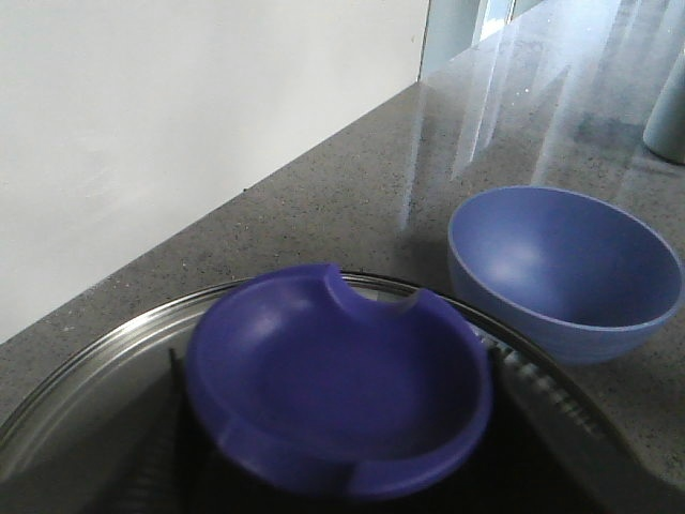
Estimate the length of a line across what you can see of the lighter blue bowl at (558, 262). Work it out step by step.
Real size ≈ 14.2 cm
Opposite edges: (463, 204), (658, 328)
Size in the image = √((658 − 463)² + (328 − 204)²) = 231 px
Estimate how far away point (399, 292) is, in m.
0.201
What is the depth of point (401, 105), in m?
0.660
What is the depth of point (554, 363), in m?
0.180
